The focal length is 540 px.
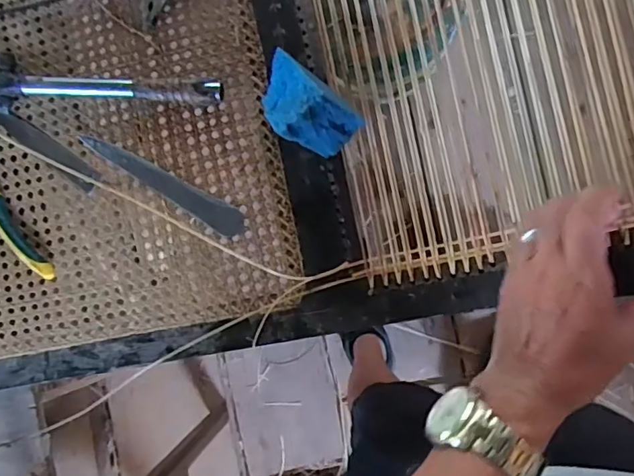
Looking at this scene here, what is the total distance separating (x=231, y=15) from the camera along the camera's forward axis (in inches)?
21.03

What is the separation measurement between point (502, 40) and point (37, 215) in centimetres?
46.8

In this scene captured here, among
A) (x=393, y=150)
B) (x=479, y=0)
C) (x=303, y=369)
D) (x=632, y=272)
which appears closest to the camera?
(x=632, y=272)

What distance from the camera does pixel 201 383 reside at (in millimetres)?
1304

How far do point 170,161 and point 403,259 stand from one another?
9.78 inches

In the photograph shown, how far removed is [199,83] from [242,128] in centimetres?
5.9

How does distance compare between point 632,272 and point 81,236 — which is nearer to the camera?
point 632,272

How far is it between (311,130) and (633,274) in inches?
10.79

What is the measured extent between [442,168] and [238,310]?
0.232 meters

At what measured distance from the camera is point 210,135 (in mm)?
532

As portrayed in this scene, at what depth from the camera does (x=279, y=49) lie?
0.516 m

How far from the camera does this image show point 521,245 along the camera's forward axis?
379mm

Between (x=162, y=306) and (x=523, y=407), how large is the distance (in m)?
0.338

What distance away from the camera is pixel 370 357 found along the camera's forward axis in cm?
108.8

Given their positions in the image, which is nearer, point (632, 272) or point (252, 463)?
point (632, 272)

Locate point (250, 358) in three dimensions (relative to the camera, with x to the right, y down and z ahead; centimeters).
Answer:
(-16.1, 29.2, 130.8)

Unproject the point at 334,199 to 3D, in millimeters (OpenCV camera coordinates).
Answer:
(17, -37, 515)

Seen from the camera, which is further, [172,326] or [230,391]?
[230,391]

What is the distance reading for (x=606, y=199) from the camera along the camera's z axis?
1.106ft

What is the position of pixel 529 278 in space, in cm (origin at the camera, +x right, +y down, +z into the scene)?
(14.3, 2.7, 36.5)

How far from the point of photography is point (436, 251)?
0.484 m

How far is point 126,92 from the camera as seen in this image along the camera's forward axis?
0.526 metres

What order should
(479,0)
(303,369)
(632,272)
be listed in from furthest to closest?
(303,369) → (479,0) → (632,272)
